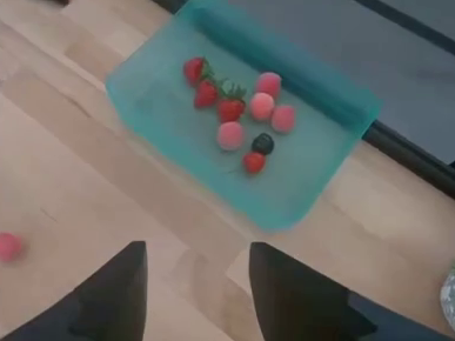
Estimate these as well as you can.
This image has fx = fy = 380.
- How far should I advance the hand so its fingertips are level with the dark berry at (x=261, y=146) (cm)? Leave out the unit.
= 34.4
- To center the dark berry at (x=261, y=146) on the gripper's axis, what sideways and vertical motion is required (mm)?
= right by 92 and down by 43
